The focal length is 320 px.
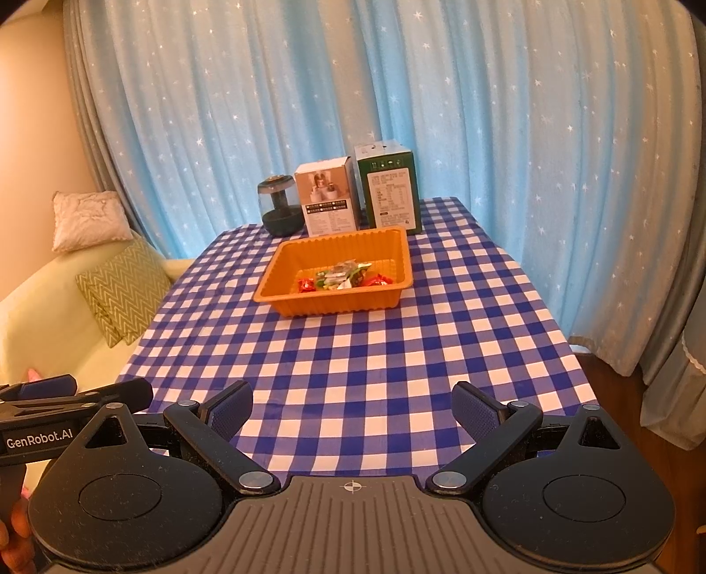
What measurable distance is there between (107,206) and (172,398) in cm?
141.4

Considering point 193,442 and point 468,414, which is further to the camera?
point 468,414

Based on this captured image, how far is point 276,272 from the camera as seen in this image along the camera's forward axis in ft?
2.116

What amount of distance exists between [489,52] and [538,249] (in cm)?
67.1

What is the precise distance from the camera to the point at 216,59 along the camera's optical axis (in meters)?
0.885

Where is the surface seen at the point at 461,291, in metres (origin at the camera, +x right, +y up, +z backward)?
(0.198, 0.026, -0.576)

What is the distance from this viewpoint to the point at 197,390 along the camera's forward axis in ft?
1.590

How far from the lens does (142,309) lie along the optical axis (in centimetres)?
128.0

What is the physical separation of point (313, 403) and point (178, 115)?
4.242ft

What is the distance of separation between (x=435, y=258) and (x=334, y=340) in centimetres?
29.3

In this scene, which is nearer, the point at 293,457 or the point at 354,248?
the point at 293,457

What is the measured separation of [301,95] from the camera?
3.071 feet

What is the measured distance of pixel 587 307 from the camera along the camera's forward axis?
3.658 ft

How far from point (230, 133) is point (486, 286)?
3.510 ft

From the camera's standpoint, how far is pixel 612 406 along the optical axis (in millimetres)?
1032

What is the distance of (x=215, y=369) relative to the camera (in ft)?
1.716

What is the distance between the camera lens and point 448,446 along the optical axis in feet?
1.125

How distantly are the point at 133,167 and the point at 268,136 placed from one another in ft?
2.746

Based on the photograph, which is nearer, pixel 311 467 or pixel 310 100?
pixel 311 467

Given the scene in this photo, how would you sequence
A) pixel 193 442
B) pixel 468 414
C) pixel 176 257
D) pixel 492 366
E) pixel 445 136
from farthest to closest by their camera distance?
pixel 176 257 → pixel 445 136 → pixel 492 366 → pixel 468 414 → pixel 193 442

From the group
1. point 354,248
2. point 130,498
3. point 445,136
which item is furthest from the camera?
point 445,136

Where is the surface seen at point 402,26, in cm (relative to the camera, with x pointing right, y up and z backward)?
(14.7, 81.6, -69.9)

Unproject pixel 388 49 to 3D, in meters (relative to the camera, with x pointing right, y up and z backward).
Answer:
(0.113, 0.786, -0.785)
